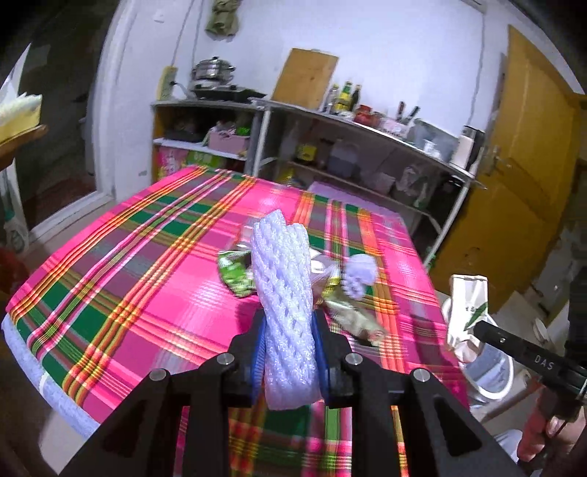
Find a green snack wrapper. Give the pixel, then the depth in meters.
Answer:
(235, 273), 0.244 meters

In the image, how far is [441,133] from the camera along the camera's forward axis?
864 millimetres

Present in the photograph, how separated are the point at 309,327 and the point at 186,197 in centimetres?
38.3

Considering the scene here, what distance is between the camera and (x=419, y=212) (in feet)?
4.192

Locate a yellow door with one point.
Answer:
(521,184)

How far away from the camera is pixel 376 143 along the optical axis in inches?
46.68

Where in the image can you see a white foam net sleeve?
[284, 279]

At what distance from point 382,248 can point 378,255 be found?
36 mm

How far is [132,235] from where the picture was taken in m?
0.270

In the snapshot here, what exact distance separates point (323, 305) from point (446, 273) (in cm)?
129.8

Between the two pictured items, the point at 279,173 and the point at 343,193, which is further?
the point at 279,173

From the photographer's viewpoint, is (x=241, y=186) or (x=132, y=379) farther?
(x=241, y=186)

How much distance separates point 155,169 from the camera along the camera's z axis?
119.8cm

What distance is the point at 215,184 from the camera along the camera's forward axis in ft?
1.538

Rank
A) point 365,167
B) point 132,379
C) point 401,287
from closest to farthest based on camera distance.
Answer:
point 132,379 < point 401,287 < point 365,167

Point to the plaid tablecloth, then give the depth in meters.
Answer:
(147, 279), 0.221 meters

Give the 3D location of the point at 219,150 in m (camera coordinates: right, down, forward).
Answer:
(-0.363, -0.539, 1.022)

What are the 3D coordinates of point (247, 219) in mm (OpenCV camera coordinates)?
(-74, -62, 375)

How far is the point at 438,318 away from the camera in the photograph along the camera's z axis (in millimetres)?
281

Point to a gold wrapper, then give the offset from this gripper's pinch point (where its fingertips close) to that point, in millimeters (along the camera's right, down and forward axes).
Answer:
(349, 316), offset (63, 29, 102)

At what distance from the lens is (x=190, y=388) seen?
61 mm

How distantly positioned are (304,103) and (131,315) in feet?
4.493
